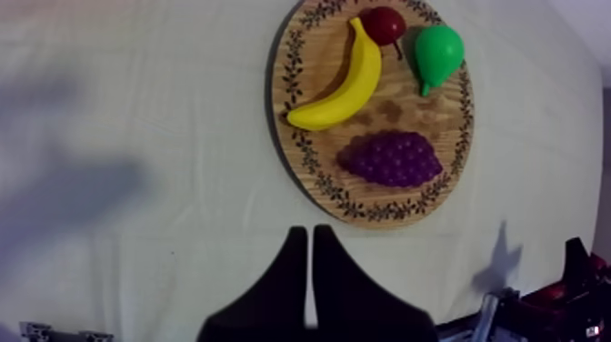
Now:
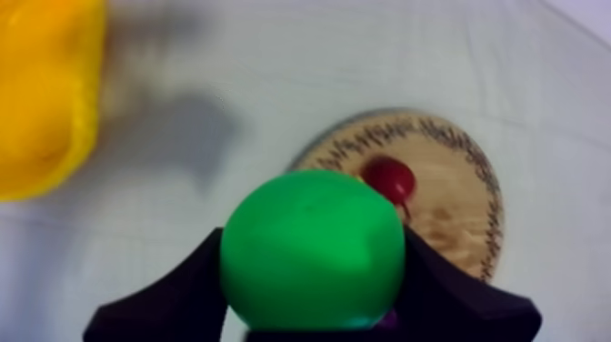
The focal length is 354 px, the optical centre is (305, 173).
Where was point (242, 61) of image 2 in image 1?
out of view
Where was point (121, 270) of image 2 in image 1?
[111, 91]
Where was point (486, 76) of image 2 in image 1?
out of view
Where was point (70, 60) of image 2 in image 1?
out of view
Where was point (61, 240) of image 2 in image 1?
[47, 60]
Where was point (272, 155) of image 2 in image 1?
out of view
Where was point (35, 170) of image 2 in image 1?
out of view
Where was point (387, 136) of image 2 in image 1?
out of view
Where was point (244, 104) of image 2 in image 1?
out of view
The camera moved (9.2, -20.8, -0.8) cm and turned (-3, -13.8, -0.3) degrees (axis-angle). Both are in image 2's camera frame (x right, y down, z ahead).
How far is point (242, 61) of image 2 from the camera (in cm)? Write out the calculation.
In image 1: out of view, so can't triangulate
Depth ≈ 36.1 cm
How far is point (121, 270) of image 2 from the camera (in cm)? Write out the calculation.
In image 1: (111, 91)
Lens distortion: too large to triangulate
Depth ≈ 34.6 cm
